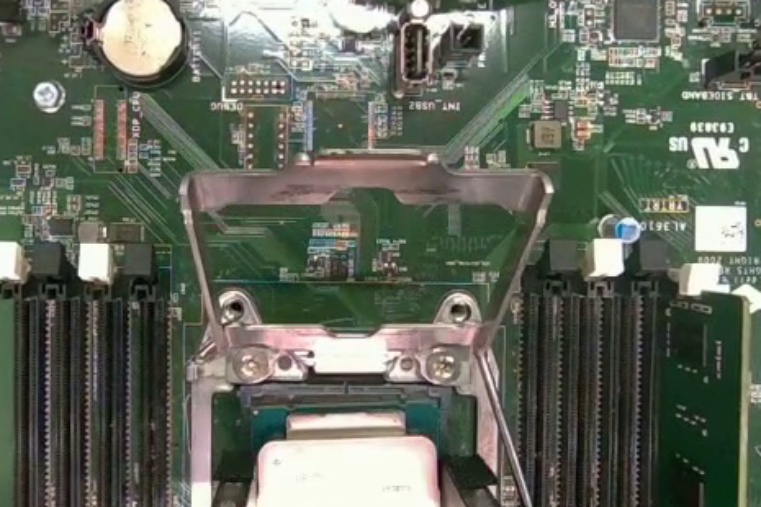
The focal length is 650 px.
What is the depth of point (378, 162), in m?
0.162
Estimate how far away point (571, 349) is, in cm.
16.1
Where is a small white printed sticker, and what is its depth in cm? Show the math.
Location: (720, 224)
Endpoints: (694, 229), (747, 229)
Apparent size = 747 - 694 = 53 px
True size ≈ 1.4 cm
Distance from the camera = focal length · true size / apparent size = 650 · 1.4 / 53 = 17.2 cm
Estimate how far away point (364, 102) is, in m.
0.163
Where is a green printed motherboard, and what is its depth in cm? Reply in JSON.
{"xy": [663, 84], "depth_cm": 16.3}
